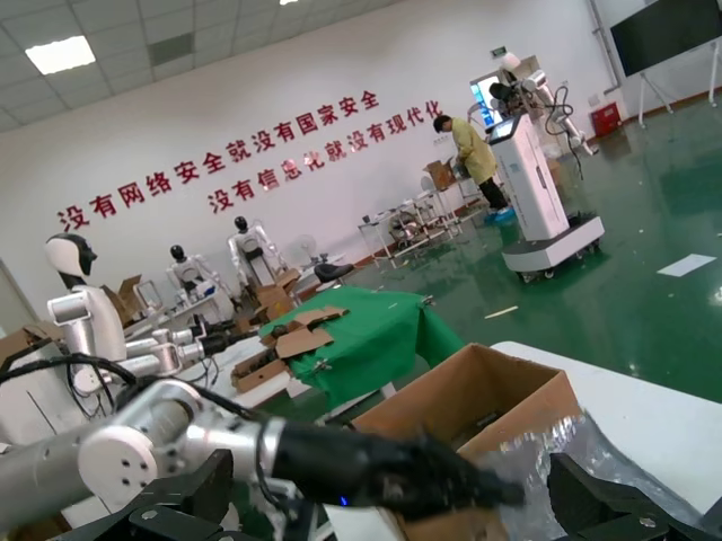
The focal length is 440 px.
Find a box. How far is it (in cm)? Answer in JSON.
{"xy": [442, 174], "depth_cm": 589.3}
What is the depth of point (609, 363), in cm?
208.3
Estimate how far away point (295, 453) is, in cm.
37.7
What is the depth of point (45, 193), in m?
5.146
